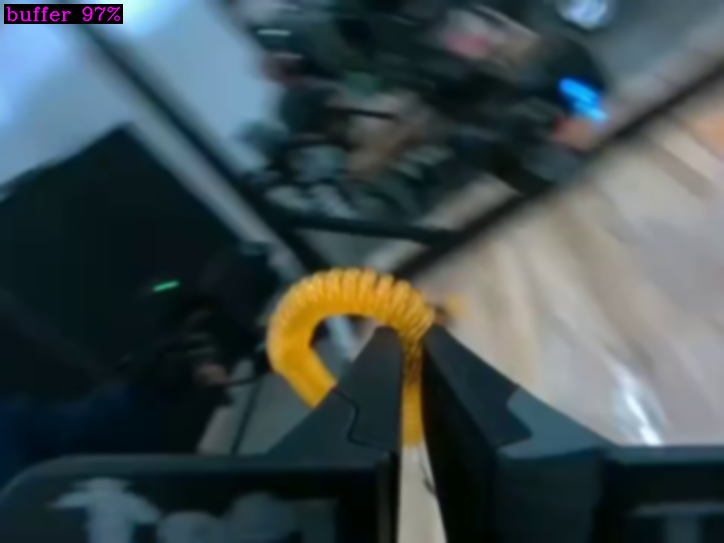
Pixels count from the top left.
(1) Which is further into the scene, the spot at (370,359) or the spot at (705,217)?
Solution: the spot at (705,217)
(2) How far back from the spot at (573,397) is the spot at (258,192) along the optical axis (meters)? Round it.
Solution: about 0.32 meters
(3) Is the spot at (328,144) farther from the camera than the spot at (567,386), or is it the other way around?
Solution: the spot at (328,144)
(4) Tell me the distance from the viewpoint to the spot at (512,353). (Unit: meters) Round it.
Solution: about 0.58 meters
